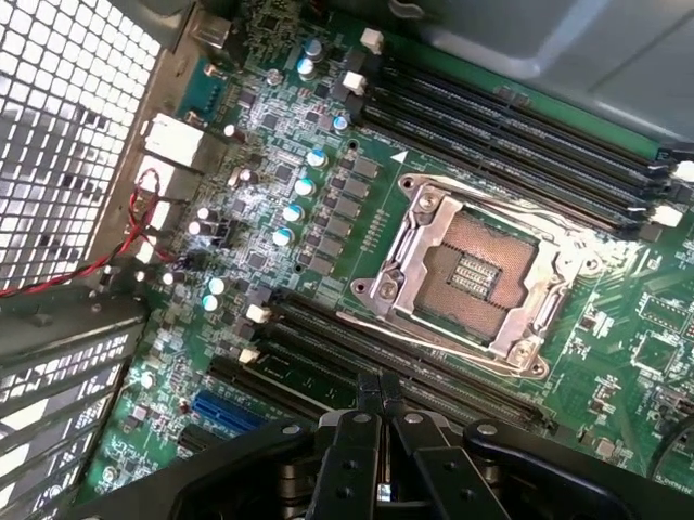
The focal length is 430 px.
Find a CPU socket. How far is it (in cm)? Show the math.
Position in the image: (472, 276)
Edge pixels: (447, 348), (504, 199)
Apparent size = sqrt((504 - 447)^2 + (348 - 199)^2) = 160 px
Physical size ≈ 7.5 cm
Depth = focal length * physical size / apparent size = 430 * 7.5 / 160 = 20.2 cm
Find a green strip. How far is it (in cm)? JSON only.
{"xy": [315, 378], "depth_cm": 20.5}
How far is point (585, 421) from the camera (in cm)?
20.2
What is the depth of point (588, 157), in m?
0.194
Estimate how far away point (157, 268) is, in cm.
22.2
